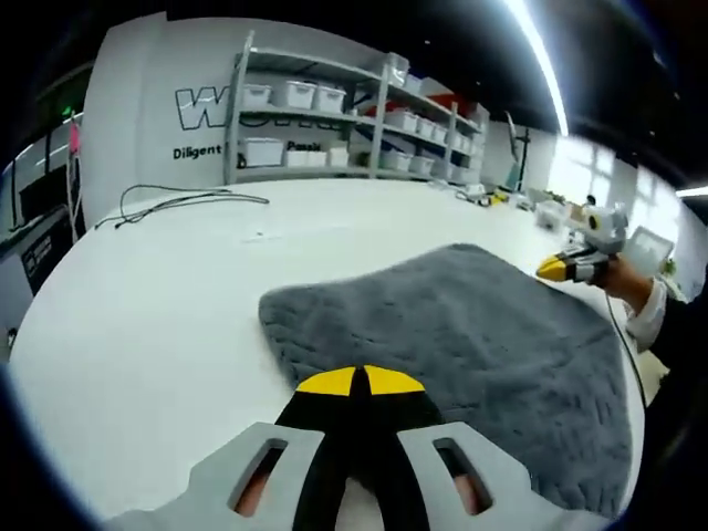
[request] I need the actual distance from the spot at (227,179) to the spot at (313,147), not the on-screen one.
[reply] 111 centimetres
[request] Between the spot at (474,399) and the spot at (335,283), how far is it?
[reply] 16 centimetres
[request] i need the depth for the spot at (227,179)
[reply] 204 centimetres
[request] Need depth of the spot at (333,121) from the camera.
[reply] 244 centimetres
